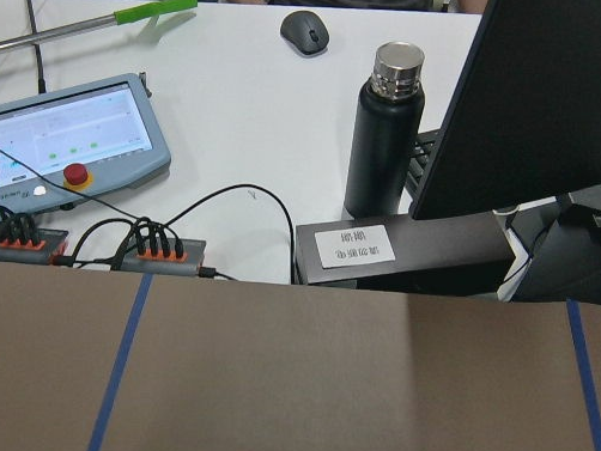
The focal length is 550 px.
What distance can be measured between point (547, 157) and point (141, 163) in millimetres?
484

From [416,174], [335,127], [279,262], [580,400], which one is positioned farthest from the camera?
[335,127]

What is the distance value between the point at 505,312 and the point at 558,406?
0.090 metres

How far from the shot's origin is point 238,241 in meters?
0.692

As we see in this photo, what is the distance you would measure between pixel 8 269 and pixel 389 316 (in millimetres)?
371

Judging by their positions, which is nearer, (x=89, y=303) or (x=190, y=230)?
(x=89, y=303)

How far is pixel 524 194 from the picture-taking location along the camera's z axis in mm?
553

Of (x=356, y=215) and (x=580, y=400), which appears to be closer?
(x=580, y=400)

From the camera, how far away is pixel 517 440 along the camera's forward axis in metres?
0.441

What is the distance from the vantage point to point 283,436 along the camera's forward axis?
437 mm

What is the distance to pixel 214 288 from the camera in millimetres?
523

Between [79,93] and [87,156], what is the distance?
0.136 metres

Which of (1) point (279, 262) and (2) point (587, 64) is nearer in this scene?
(2) point (587, 64)

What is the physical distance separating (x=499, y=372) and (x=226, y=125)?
52.7cm

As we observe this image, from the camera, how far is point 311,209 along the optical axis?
0.728 meters

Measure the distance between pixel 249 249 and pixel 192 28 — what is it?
50.9 cm

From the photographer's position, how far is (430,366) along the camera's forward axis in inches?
18.86

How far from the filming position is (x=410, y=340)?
1.621 ft

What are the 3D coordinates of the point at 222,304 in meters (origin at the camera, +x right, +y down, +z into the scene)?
(-0.073, 0.074, 0.512)

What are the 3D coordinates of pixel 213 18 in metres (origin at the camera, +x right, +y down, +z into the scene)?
(-0.158, -0.377, 1.015)

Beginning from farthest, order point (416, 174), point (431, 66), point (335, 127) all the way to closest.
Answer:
point (431, 66) → point (335, 127) → point (416, 174)

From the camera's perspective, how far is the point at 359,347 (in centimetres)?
48.9

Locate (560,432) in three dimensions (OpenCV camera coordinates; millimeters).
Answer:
(208, 166, 446)
